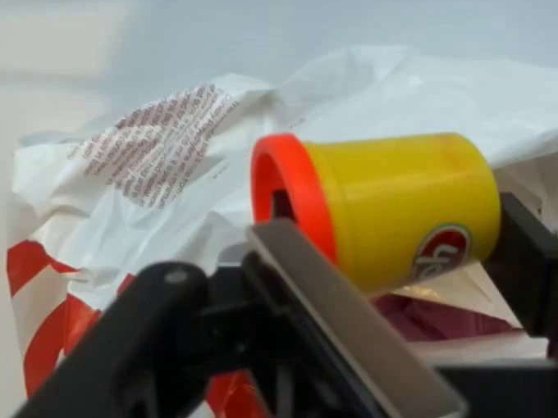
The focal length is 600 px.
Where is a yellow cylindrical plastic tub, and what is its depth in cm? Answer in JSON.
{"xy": [393, 202], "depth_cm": 14.5}
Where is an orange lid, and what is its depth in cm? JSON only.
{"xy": [302, 188], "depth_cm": 14.4}
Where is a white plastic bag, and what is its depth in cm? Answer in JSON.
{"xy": [130, 188], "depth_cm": 31.4}
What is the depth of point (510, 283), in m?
0.151
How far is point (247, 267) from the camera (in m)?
0.121
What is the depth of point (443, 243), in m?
0.149
